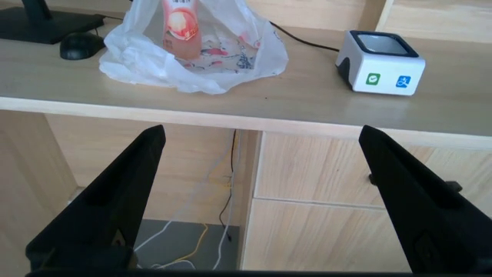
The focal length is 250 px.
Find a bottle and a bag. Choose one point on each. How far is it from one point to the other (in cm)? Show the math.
Bottle: pixel (181, 28), depth ≈ 41.4 cm
Bag: pixel (243, 57), depth ≈ 42.8 cm
Gap across the image ≈ 11.1 cm
Depth gap = 42.8 - 41.4 = 1.4 cm
Straight-line distance = √(gap across the image² + depth gap²) = √(11.1² + 1.4²) = 11.2 cm
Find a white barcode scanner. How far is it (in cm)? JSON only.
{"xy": [380, 65], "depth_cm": 36.1}
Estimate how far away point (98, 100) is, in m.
0.324
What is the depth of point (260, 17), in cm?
47.6
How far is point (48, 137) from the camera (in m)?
0.921
